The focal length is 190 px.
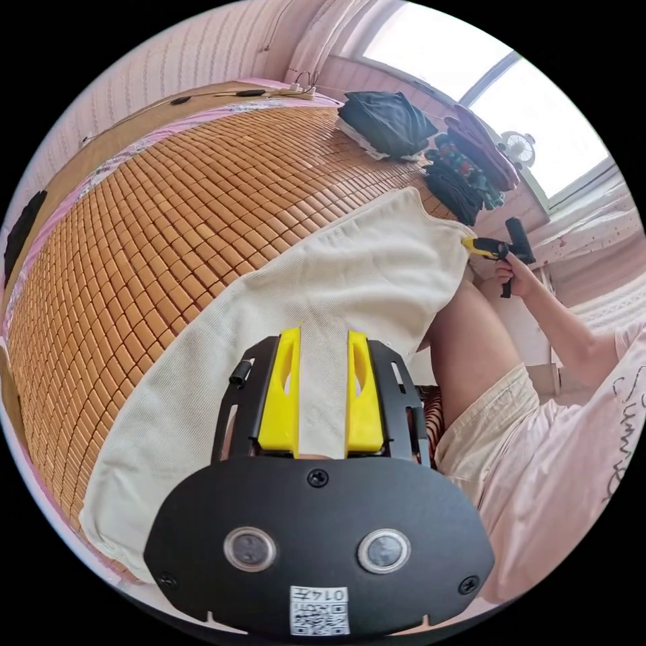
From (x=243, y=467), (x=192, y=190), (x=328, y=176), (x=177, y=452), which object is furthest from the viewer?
(x=328, y=176)

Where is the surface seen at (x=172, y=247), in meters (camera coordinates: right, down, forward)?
(-0.251, -0.135, 0.233)

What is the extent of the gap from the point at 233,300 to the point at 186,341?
0.08 m

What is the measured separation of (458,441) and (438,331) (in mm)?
235

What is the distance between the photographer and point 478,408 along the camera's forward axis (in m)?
0.25

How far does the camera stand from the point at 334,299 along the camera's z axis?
26.3 centimetres

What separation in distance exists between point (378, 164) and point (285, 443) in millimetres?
724

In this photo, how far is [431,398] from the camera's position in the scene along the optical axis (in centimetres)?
35.7

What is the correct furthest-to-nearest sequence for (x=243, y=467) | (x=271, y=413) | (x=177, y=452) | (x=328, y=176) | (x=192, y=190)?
(x=328, y=176)
(x=192, y=190)
(x=177, y=452)
(x=271, y=413)
(x=243, y=467)

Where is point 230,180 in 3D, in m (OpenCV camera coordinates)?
(-0.199, -0.314, 0.293)

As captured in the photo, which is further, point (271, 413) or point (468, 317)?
point (468, 317)

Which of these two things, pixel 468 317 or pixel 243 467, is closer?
pixel 243 467

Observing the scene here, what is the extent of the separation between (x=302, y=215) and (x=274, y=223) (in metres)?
0.06

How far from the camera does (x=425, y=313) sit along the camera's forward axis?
0.30 meters

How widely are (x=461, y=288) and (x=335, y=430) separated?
1.353 feet

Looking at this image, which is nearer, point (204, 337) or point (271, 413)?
point (271, 413)

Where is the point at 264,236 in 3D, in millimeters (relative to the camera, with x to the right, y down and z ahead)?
(-101, -155, 284)

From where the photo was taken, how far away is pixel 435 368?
380 mm

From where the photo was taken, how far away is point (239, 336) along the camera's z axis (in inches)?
8.72

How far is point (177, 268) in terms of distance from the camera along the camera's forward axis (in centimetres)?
22.9

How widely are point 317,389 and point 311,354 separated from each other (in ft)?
0.15

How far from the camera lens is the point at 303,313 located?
0.25 meters

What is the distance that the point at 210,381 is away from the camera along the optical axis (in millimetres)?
191
